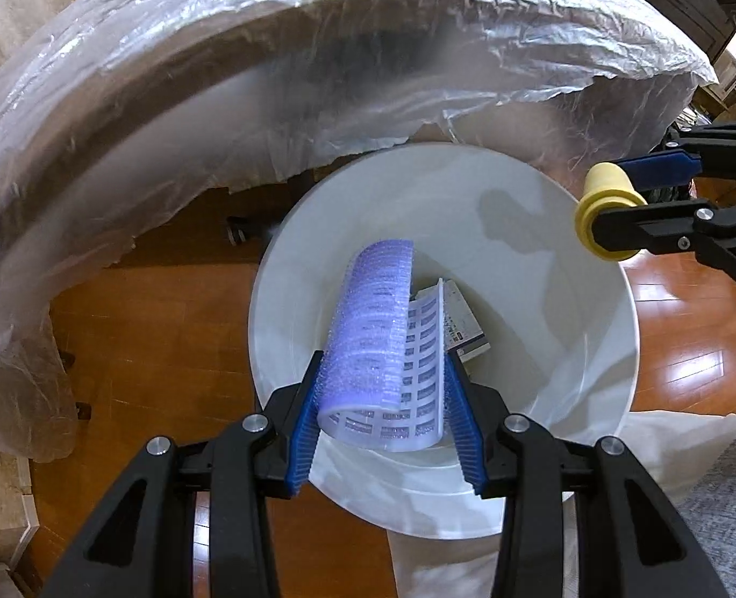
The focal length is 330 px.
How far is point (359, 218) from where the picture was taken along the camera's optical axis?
0.758 feet

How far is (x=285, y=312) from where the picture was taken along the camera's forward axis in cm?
19.9

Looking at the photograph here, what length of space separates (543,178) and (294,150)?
0.200 metres

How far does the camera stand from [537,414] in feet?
0.844

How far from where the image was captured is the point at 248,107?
0.069 metres

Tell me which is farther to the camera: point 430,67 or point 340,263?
point 340,263

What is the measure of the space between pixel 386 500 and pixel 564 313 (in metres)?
0.207

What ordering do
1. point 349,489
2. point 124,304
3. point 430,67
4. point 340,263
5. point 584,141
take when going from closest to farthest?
point 430,67 → point 349,489 → point 340,263 → point 584,141 → point 124,304

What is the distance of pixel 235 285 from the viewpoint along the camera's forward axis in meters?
0.912

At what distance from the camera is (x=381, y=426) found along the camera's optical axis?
9.1cm

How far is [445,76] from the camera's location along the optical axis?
0.086m

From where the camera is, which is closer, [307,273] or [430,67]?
[430,67]

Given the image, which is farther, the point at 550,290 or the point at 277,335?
the point at 550,290

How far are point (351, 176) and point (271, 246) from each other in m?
0.068

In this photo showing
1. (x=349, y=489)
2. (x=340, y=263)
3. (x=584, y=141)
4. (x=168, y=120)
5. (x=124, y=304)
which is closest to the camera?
(x=168, y=120)

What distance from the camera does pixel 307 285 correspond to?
0.715 ft

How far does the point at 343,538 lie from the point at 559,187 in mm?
864

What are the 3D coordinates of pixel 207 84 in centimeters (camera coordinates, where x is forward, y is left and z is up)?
(6.0, 3.9, 5.0)

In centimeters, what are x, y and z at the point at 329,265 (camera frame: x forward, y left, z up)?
(23.2, 2.7, 2.3)

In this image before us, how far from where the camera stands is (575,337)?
23.7 cm

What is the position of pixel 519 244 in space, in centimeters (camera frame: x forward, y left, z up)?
(26.4, -13.2, 4.7)

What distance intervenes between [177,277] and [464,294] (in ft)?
2.966

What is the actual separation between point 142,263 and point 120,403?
1.522ft
